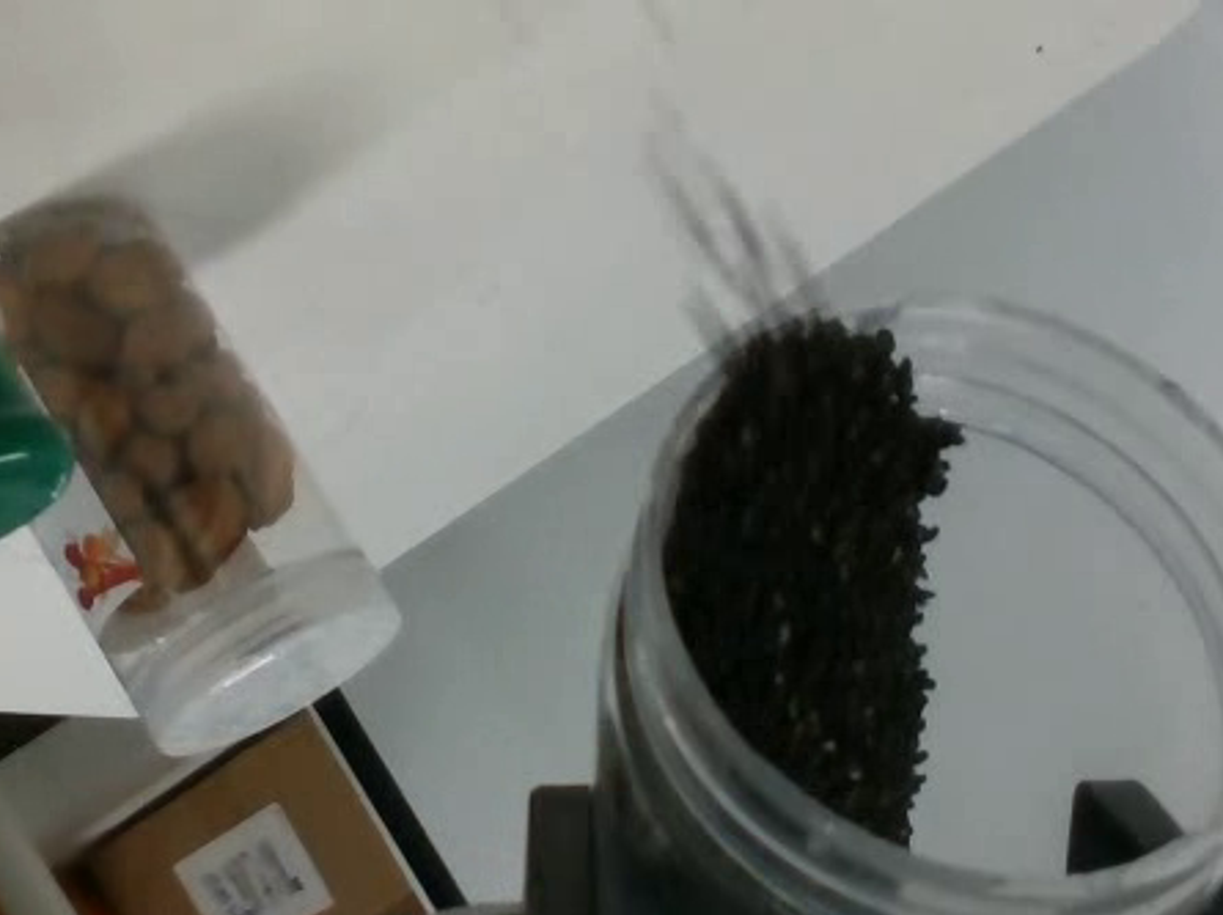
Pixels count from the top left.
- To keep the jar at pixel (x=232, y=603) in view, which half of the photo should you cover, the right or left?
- right
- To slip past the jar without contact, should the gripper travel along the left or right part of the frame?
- right
